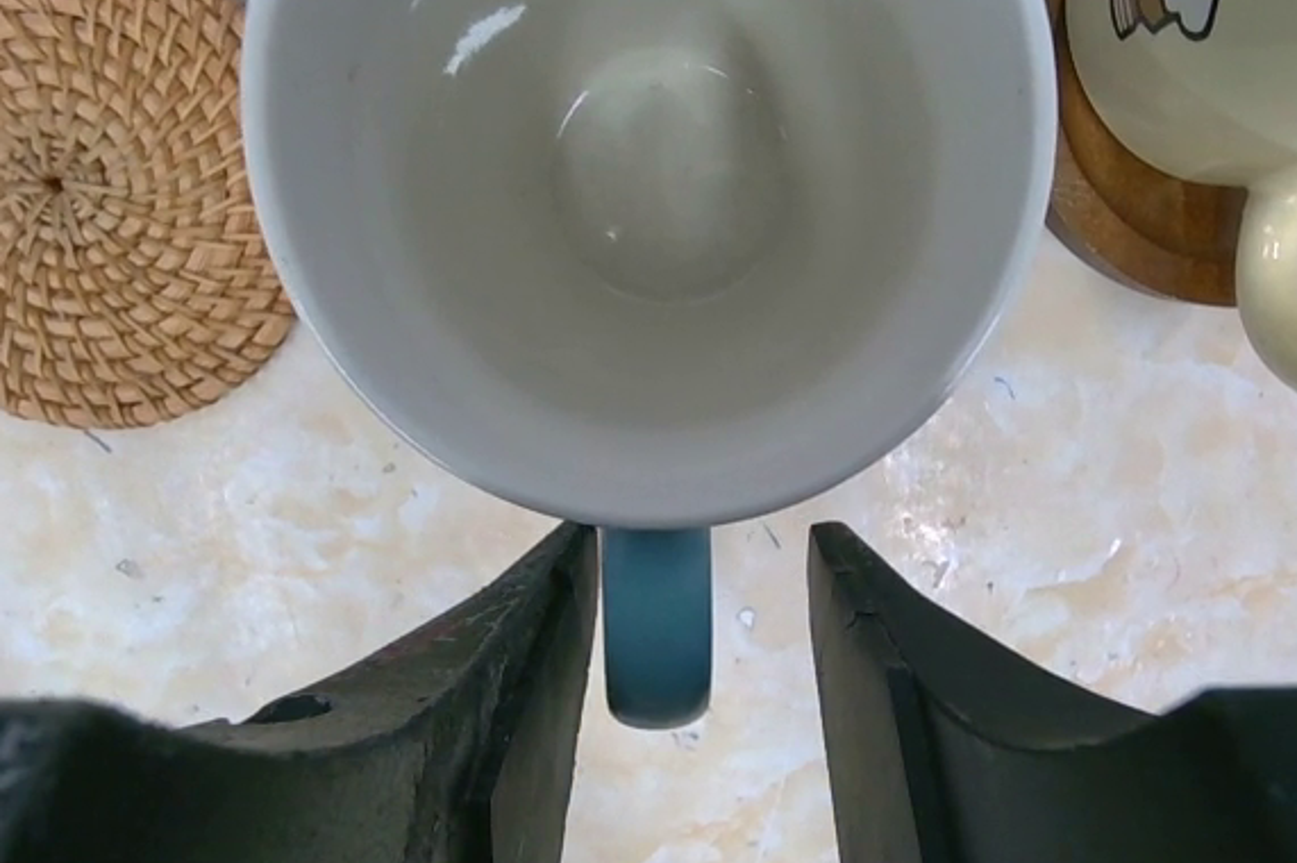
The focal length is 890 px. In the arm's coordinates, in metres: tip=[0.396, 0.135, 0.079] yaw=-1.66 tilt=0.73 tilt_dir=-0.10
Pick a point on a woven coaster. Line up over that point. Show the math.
Woven coaster: at (144, 298)
Spot straight below the gripper: (704, 534)
Offset right in the image ≈ -0.123 m
Offset up in the image ≈ 0.037 m
Image right, in the arm's axes = (cos(yaw), sin(yaw)) = (cos(-1.66), sin(-1.66)) = (-0.089, -0.996)
Image up, in the arm's axes = (-sin(yaw), cos(yaw)) = (0.996, -0.089)
Move = offset right · image right + offset up · image up = -0.123 · (-0.089, -0.996) + 0.037 · (0.996, -0.089) = (0.048, 0.119) m
New position = tip + move = (0.396, 0.135) + (0.048, 0.119) = (0.444, 0.254) m
Length of the move = √(0.048² + 0.119²) = 0.128 m
Lined up before the move (within 0.02 m)? 0.128 ≥ 0.02, so no
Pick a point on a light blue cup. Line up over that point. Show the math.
Light blue cup: at (648, 162)
Spot straight below the gripper: (704, 534)
Offset right in the image ≈ -0.012 m
Offset up in the image ≈ 0.066 m
Image right, in the arm's axes = (cos(yaw), sin(yaw)) = (cos(-1.66), sin(-1.66)) = (-0.089, -0.996)
Image up, in the arm's axes = (-sin(yaw), cos(yaw)) = (0.996, -0.089)
Move = offset right · image right + offset up · image up = -0.012 · (-0.089, -0.996) + 0.066 · (0.996, -0.089) = (0.067, 0.006) m
New position = tip + move = (0.396, 0.135) + (0.067, 0.006) = (0.463, 0.141) m
Length of the move = √(0.067² + 0.006²) = 0.067 m
Lined up before the move (within 0.02 m)? 0.067 ≥ 0.02, so no
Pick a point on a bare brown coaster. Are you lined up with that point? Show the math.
Bare brown coaster: at (1152, 230)
Spot straight below the gripper: (704, 534)
Offset right in the image ≈ 0.097 m
Offset up in the image ≈ 0.055 m
Image right, in the arm's axes = (cos(yaw), sin(yaw)) = (cos(-1.66), sin(-1.66)) = (-0.089, -0.996)
Image up, in the arm's axes = (-sin(yaw), cos(yaw)) = (0.996, -0.089)
Move = offset right · image right + offset up · image up = 0.097 · (-0.089, -0.996) + 0.055 · (0.996, -0.089) = (0.046, -0.102) m
New position = tip + move = (0.396, 0.135) + (0.046, -0.102) = (0.442, 0.033) m
Length of the move = √(0.046² + (-0.102)²) = 0.112 m
Lined up (within 0.02 m)? 0.112 ≥ 0.02, so no
